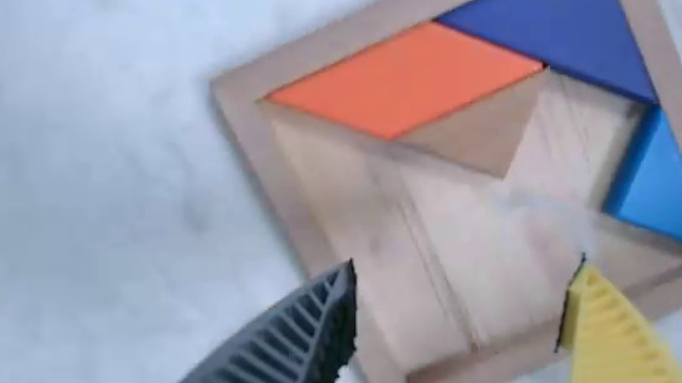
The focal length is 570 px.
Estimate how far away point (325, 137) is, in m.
0.16
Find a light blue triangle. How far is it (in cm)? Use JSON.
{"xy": [660, 188], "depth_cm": 16.0}
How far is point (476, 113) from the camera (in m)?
0.15
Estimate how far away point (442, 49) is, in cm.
15.1
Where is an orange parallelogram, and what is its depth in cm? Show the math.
Position in the image: (408, 77)
Edge pixels: (387, 41), (425, 124)
Size in the image = √((425 − 387)² + (124 − 41)²) = 91 px
True size ≈ 2.4 cm
Distance = focal length × true size / size in the image = 570 × 2.4 / 91 = 15.0 cm
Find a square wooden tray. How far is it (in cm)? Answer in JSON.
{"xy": [245, 121], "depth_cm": 15.6}
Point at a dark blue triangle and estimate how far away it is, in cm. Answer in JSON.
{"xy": [559, 20], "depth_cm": 15.1}
